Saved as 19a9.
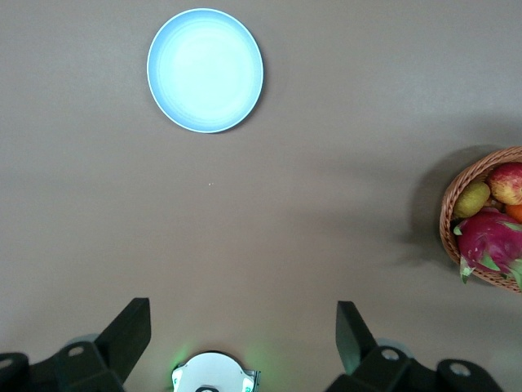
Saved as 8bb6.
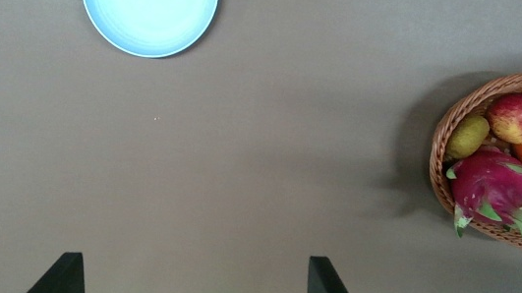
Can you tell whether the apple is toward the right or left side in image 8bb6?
right
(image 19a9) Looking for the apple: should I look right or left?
right
